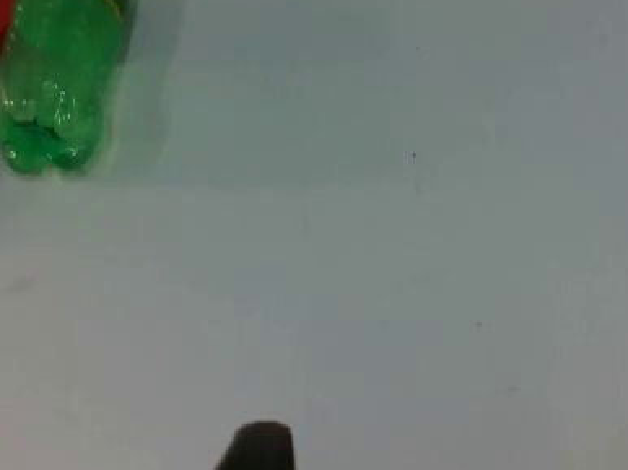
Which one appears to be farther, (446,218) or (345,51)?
(345,51)

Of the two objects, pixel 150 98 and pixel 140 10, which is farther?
pixel 140 10

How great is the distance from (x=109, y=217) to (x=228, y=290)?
0.266 feet

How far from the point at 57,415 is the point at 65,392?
11mm

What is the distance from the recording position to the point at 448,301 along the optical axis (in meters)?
0.471

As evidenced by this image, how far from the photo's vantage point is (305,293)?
0.479m

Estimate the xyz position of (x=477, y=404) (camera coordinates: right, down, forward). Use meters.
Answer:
(0.072, 0.074, 0.436)

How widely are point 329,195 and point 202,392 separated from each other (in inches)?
5.10

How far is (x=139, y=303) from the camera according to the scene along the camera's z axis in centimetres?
48.1

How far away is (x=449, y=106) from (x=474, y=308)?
0.457 ft

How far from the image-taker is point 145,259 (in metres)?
0.497

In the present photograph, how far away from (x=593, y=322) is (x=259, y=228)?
17.0cm

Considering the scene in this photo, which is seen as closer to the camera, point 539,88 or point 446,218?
point 446,218

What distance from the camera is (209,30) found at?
61.0 cm

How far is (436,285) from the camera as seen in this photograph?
478 millimetres

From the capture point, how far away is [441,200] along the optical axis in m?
0.512

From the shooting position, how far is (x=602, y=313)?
462mm

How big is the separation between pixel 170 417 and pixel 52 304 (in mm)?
89

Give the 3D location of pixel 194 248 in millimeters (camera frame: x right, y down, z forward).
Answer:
(-60, 7, 501)

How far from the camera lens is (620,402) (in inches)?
17.02

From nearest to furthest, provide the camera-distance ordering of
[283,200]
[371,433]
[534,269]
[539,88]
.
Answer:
1. [371,433]
2. [534,269]
3. [283,200]
4. [539,88]

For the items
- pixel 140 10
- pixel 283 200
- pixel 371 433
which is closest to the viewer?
pixel 371 433

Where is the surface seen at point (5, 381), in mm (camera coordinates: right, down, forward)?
(-140, 66, 457)
